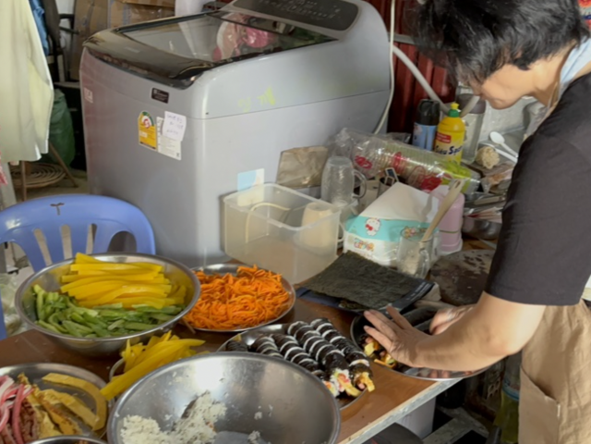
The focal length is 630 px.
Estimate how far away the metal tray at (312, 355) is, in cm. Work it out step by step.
Endpoints: (244, 331), (371, 391)
Actual size ≈ 26.7 cm
Size in pixels = √((371 − 244)² + (391 − 331)²) = 140 px
Depth = focal length × actual size / size in pixels = 630 × 26.7 / 140 = 120.2 cm
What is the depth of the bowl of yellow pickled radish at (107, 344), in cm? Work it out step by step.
Endpoints: (22, 319), (199, 284)
Actual size ≈ 34.9 cm
Size in pixels = √((199 − 22)² + (319 − 284)²) = 180 px
Depth = focal length × actual size / size in pixels = 630 × 34.9 / 180 = 122.2 cm
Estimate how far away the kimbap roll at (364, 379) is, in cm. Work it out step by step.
Endpoints: (360, 362), (368, 391)
Actual size ≈ 5.1 cm
Size in pixels = √((368 − 360)² + (391 − 362)²) = 30 px
Depth = focal length × actual size / size in pixels = 630 × 5.1 / 30 = 107.1 cm
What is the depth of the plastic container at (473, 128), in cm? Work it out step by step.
Endpoints: (466, 92), (472, 162)
Actual size ≈ 21.3 cm
Size in pixels = √((472 − 466)² + (162 − 92)²) = 70 px
Depth = focal length × actual size / size in pixels = 630 × 21.3 / 70 = 191.7 cm
